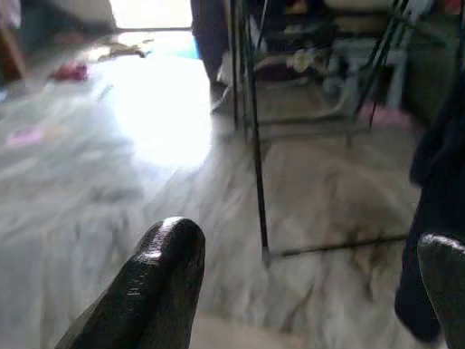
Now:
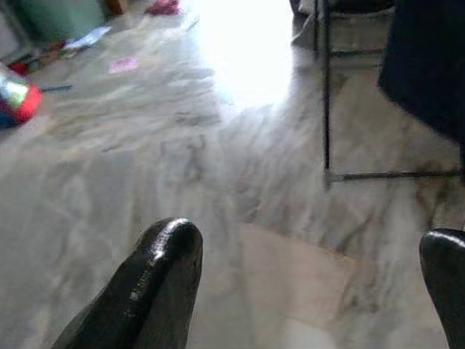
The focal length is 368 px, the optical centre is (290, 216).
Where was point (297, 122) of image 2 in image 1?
[224, 194]
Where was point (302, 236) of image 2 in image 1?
[244, 318]
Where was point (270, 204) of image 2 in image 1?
[206, 285]
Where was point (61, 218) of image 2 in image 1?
out of view
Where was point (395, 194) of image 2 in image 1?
[332, 262]
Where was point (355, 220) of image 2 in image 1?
[296, 295]
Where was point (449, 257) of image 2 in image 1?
on the gripper
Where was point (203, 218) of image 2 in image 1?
hidden
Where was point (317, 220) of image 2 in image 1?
[257, 299]
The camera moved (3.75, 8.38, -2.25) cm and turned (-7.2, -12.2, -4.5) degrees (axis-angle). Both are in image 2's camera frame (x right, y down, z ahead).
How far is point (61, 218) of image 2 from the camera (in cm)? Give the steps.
Same point in image 1: out of view, so can't triangulate
Depth by eye: about 106.1 cm
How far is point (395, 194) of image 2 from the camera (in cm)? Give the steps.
Same point in image 1: (332, 262)
Lens distortion: small
Corrected for the turn = (332, 262) rotated by (7.2, 12.2, 4.5) degrees = (412, 223)
Shift in y = 223 - 194 = 29 px
Pixels from centre = 223 - 216 = 7 px
Depth = (focal length * move down - pixels from centre * move ahead) / shift = (368 * 8.38 - 7 * (-2.25)) / 29 = (3083.84 - (-15.75)) / 29 = 3099.59 / 29 = 106.9 cm
